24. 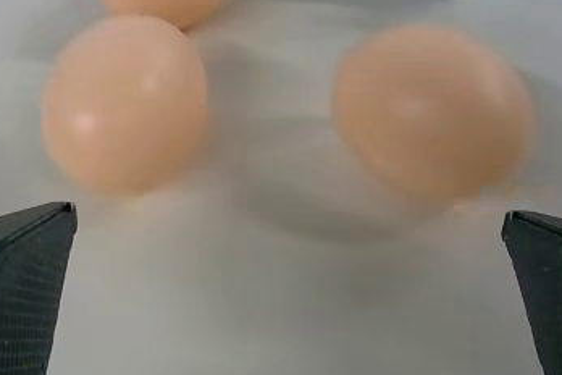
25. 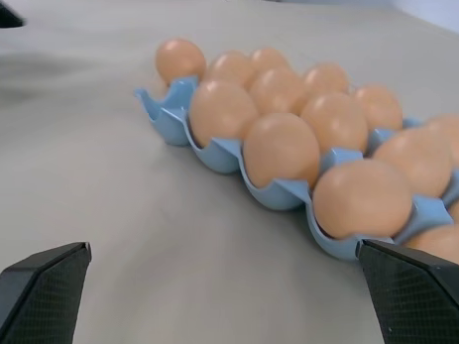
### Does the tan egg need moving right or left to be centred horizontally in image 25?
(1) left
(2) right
1

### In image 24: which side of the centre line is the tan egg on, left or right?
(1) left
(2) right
1

